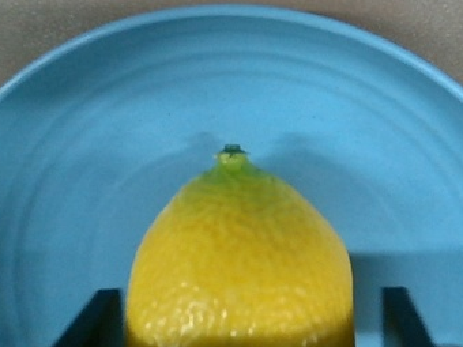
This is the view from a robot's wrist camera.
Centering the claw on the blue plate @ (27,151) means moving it 6.8 centimetres to the left and 4.7 centimetres up.
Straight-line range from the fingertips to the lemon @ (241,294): 5.5 centimetres.
